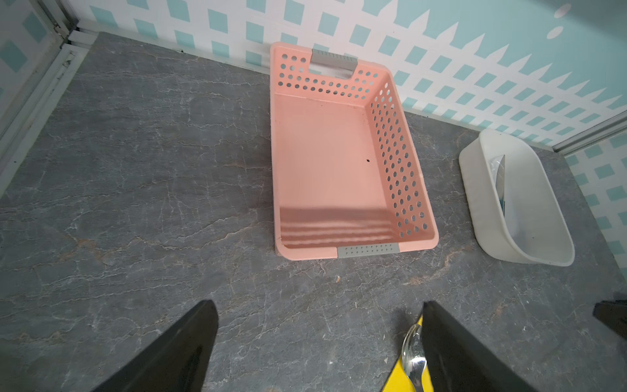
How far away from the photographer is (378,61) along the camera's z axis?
1.429ft

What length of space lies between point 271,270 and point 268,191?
0.345 feet

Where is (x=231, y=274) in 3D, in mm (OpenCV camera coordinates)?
(-108, 99, 272)

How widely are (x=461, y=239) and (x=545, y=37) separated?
0.376 m

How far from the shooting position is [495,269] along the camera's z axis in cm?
39.9

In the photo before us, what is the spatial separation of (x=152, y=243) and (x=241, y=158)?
151 mm

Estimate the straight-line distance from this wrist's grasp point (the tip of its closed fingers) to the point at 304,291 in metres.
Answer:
0.210

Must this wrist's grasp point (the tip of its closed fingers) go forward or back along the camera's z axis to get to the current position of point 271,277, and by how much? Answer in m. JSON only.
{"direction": "forward", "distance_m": 0.190}

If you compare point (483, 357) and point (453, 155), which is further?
point (453, 155)

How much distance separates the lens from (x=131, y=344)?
222mm

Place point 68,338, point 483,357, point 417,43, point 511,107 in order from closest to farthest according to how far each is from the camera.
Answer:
point 483,357 < point 68,338 < point 417,43 < point 511,107

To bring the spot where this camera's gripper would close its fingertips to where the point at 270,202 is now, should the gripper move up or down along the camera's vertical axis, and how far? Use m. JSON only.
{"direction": "up", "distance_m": 0.033}

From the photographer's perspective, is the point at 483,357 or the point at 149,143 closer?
the point at 483,357

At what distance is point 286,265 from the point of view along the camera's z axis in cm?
29.5

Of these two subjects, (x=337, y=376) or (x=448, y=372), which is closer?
(x=448, y=372)

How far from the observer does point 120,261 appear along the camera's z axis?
245mm

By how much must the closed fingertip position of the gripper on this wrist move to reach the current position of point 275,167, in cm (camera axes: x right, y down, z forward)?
(-4.8, -7.4, 15.7)

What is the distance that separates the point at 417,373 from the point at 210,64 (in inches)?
21.16

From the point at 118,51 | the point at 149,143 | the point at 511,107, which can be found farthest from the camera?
the point at 511,107

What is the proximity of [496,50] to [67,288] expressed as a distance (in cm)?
71.7

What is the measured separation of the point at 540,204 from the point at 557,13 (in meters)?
0.311

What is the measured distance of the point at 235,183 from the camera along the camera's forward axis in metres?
0.316

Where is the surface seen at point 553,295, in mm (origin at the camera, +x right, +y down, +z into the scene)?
(450, 191, 418)

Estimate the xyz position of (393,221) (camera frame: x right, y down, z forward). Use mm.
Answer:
(124, 50, 357)

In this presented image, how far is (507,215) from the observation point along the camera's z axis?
46.0 centimetres

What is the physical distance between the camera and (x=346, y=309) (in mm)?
297

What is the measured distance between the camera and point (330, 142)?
1.281ft
